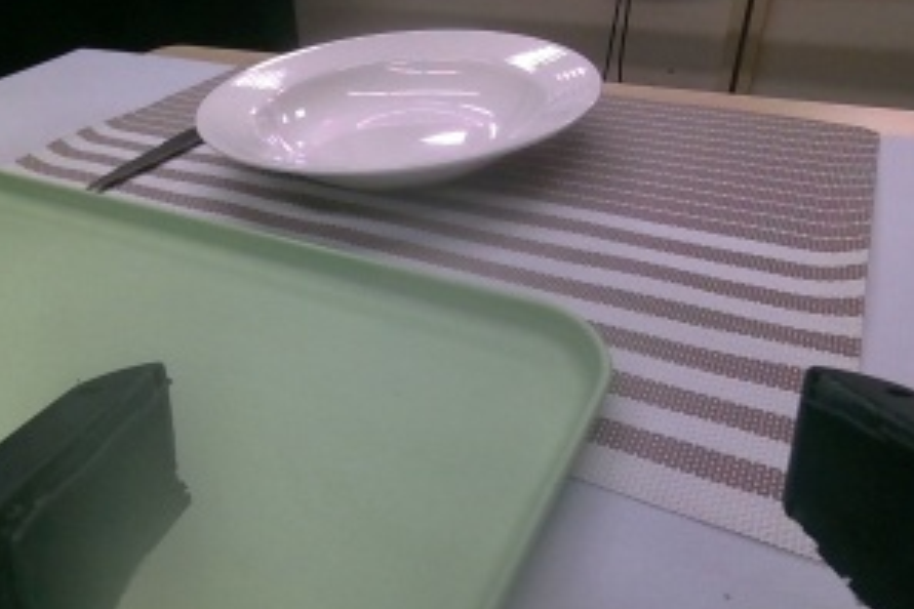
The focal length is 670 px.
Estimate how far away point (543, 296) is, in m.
0.25
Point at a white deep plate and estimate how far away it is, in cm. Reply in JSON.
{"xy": [398, 103], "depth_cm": 40.4}
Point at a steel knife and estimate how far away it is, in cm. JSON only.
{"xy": [143, 158], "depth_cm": 38.6}
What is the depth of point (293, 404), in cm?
21.4
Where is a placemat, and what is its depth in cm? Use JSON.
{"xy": [718, 210], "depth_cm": 28.9}
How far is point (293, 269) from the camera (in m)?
0.27
